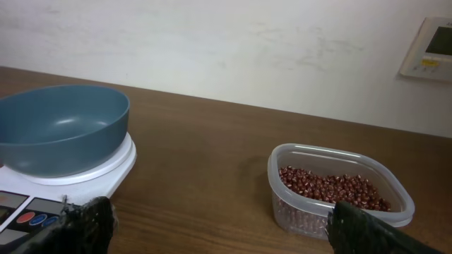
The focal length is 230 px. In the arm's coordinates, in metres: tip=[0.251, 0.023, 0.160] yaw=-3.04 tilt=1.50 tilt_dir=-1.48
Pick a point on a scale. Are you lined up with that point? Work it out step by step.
Scale: pixel (32, 194)
Spot straight below the gripper: below the image
Offset right in the image ≈ -0.216 m
Offset up in the image ≈ 0.130 m
Image right, in the arm's axes = (cos(yaw), sin(yaw)) = (cos(-3.04), sin(-3.04)) = (-0.995, -0.101)
Image up, in the arm's axes = (-sin(yaw), cos(yaw)) = (0.101, -0.995)
Move = offset right × image right + offset up × image up = -0.216 × (-0.995, -0.101) + 0.130 × (0.101, -0.995) = (0.228, -0.108) m
Goal = tip + move = (0.251, 0.023) + (0.228, -0.108) = (0.479, -0.085) m
Distance to move = √(0.228² + (-0.108)²) = 0.252 m
Lined up (within 0.02 m)? 0.252 ≥ 0.02, so no
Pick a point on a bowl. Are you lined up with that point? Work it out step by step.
Bowl: pixel (63, 121)
Spot straight below the gripper: below the image
Offset right in the image ≈ -0.244 m
Offset up in the image ≈ 0.249 m
Image right, in the arm's axes = (cos(yaw), sin(yaw)) = (cos(-3.04), sin(-3.04)) = (-0.995, -0.101)
Image up, in the arm's axes = (-sin(yaw), cos(yaw)) = (0.101, -0.995)
Move = offset right × image right + offset up × image up = -0.244 × (-0.995, -0.101) + 0.249 × (0.101, -0.995) = (0.268, -0.223) m
Goal = tip + move = (0.251, 0.023) + (0.268, -0.223) = (0.519, -0.200) m
Distance to move = √(0.268² + (-0.223)²) = 0.349 m
Lined up (within 0.02 m)? 0.349 ≥ 0.02, so no
